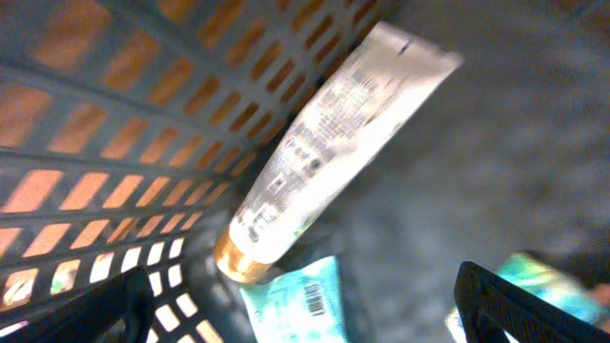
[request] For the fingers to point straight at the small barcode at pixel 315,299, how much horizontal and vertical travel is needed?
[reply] Right: 0.3 inches and down: 5.1 inches.
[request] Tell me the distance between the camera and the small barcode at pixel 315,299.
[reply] Approximately 9.8 inches.
